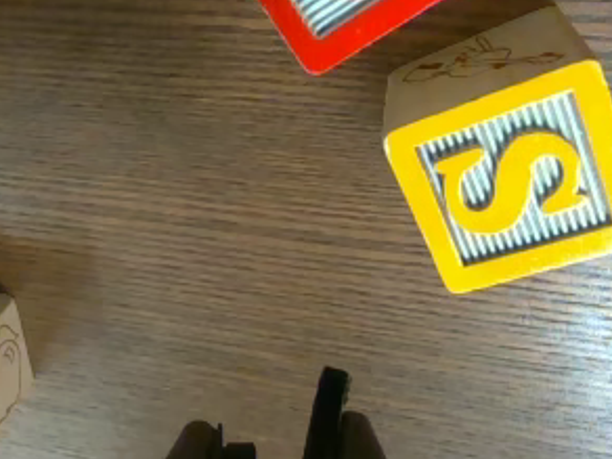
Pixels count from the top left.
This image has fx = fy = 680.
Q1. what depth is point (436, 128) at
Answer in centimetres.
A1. 10.0 centimetres.

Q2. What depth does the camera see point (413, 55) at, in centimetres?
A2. The depth is 12.5 centimetres.

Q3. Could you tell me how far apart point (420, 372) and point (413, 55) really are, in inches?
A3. Looks like 3.0 inches.

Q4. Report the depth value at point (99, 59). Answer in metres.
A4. Roughly 0.133 metres from the viewpoint.

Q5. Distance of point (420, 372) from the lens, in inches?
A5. Estimated at 6.4 inches.

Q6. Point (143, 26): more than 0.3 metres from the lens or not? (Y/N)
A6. N

